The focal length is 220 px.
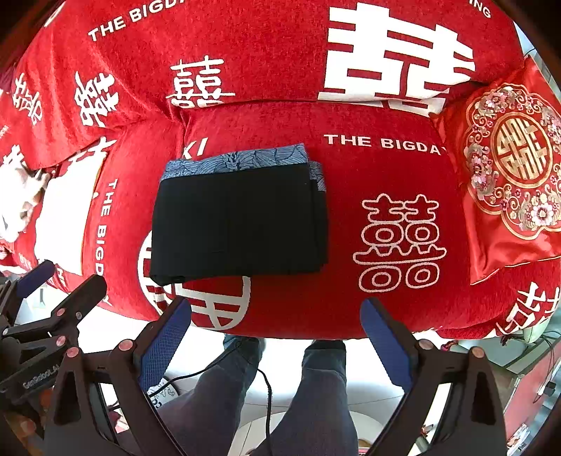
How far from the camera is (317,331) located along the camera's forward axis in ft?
1.15

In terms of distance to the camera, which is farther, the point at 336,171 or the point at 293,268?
the point at 336,171

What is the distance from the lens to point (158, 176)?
436 mm

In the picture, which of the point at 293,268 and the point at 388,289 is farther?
the point at 388,289

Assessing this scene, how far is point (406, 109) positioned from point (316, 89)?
24.4 centimetres

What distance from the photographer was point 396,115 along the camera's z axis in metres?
0.39

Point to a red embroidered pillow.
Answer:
(515, 175)

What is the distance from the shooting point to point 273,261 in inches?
11.24

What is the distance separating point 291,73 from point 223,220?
1.058ft

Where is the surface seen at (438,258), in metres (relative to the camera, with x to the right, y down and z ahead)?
(0.299, 0.037, 0.315)

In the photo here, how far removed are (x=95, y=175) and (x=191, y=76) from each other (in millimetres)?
386

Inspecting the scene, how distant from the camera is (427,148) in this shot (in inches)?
14.02

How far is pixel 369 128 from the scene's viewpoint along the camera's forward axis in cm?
37.9

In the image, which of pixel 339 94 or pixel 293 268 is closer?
pixel 293 268

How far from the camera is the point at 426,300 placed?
0.32 m

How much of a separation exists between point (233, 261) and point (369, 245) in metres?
0.22

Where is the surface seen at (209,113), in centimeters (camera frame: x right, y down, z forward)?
(-16.8, -31.4, 45.6)

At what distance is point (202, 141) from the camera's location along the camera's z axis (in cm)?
43.3
